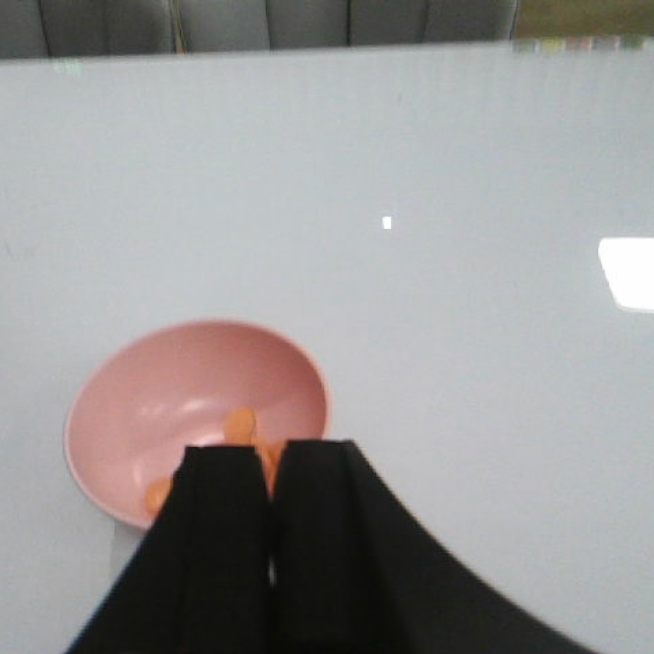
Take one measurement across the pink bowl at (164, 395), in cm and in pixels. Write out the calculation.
Actual size ≈ 14.1 cm
Edge pixels: (71, 469), (303, 351)
Apparent size = √((303 − 71)² + (469 − 351)²) = 260 px
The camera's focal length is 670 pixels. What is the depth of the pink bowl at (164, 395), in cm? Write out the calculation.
Depth = focal length × actual size / apparent size = 670 × 14.1 / 260 = 36.3 cm
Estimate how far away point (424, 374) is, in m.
0.419
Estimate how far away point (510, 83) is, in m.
0.692
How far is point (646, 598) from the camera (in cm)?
31.1
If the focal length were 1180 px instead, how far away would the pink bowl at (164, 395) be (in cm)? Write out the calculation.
Depth = focal length × actual size / apparent size = 1180 × 14.1 / 260 = 64.0 cm
